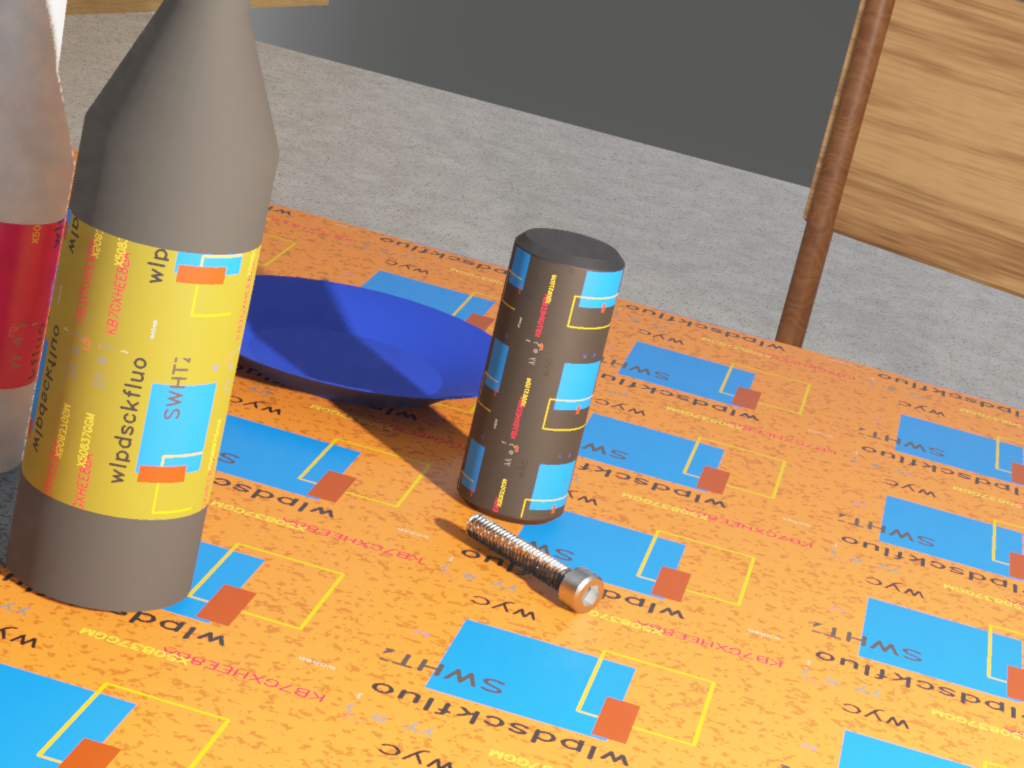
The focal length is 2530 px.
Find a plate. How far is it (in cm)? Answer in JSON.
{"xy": [360, 344], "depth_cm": 140.1}
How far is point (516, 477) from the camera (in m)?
1.189
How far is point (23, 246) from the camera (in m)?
1.071
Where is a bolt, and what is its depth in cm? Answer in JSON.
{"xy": [540, 565], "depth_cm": 112.5}
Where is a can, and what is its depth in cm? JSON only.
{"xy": [540, 375], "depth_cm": 117.4}
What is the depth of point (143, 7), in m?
5.824
